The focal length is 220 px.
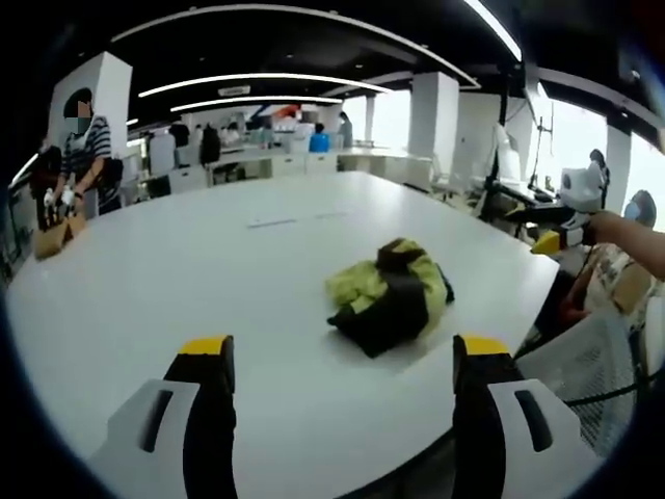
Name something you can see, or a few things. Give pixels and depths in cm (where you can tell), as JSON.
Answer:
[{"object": "crumpled garment", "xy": [390, 296], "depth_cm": 25.2}, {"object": "striped shirt", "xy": [85, 151]}, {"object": "cardboard box", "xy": [58, 233]}, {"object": "white table", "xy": [208, 281], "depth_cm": 34.0}, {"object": "mesh chair", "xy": [592, 364]}]

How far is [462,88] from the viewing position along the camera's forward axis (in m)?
3.343

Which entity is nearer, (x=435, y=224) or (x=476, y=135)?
(x=435, y=224)

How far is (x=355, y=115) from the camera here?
574.1 cm

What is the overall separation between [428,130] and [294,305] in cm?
430.5

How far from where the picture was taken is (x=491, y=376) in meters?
0.061

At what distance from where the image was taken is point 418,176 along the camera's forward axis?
3240 mm

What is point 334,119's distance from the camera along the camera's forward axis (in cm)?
580.3

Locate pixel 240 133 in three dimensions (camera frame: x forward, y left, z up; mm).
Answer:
(5087, 2815, 3103)

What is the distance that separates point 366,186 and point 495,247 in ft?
2.033

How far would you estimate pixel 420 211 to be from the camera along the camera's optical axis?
27.98 inches

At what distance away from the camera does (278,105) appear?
5.234m

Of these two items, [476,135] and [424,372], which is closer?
[424,372]

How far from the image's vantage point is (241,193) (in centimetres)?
82.1

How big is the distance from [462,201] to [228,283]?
3.048 metres

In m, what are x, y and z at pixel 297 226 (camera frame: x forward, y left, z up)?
(0.555, 0.113, 0.050)

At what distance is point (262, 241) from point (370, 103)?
249.13 inches

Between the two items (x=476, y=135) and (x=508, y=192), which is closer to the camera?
(x=508, y=192)
